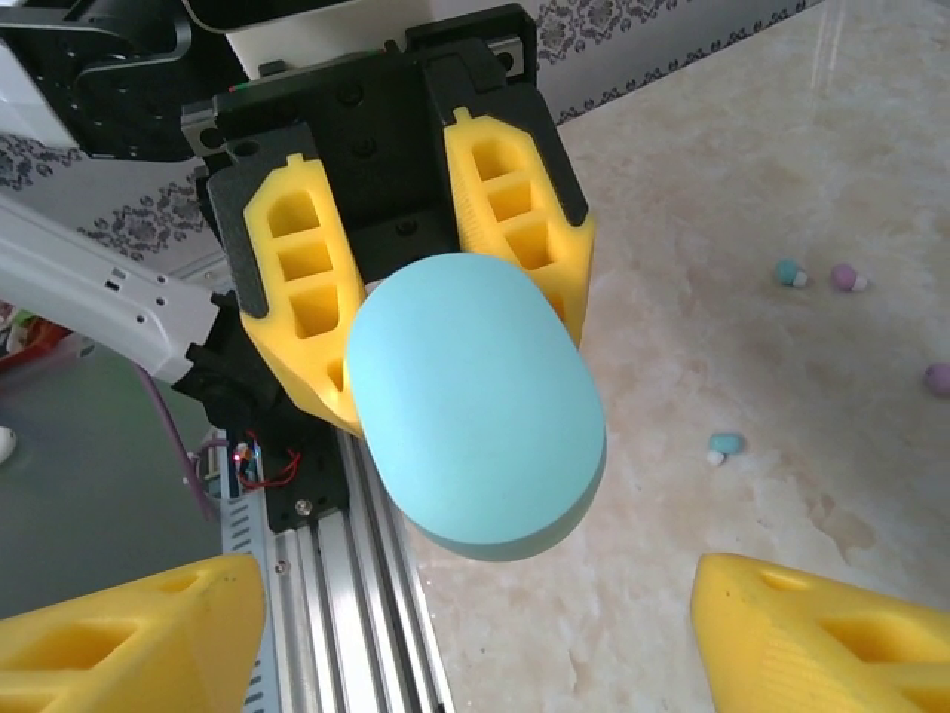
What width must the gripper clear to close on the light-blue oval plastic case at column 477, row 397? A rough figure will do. roughly 4 cm
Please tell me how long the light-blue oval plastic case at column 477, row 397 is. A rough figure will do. close to 6 cm
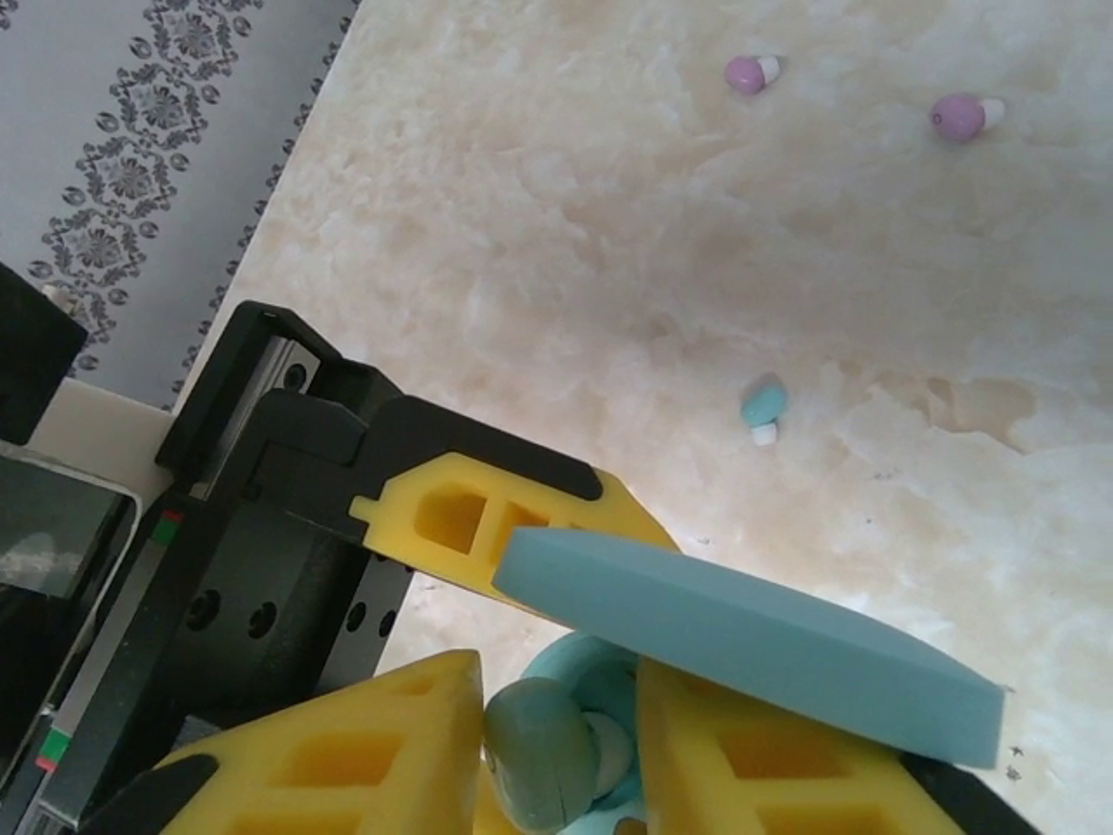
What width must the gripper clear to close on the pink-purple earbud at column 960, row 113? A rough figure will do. roughly 2 cm
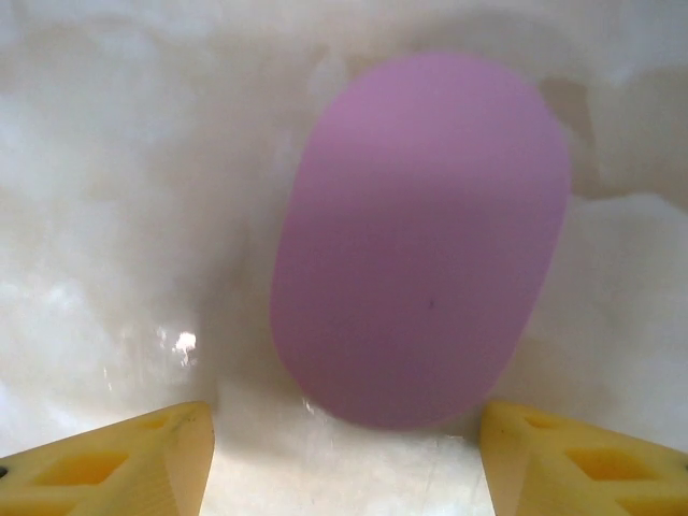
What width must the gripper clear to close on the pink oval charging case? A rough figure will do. roughly 5 cm
